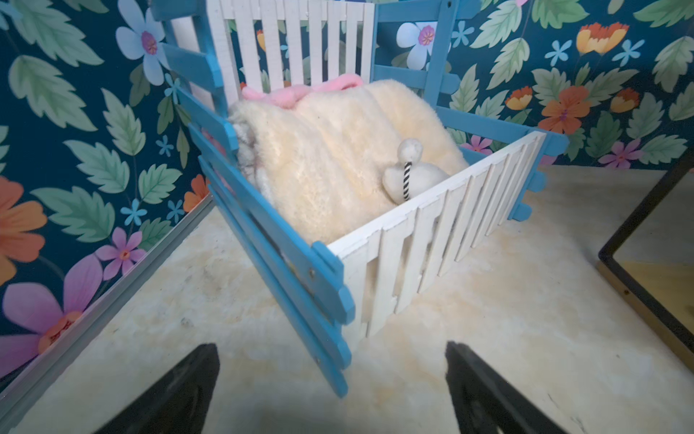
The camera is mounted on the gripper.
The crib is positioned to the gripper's right.
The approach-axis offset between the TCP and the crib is 79 millimeters.
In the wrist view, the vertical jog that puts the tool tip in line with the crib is 3 millimeters up.
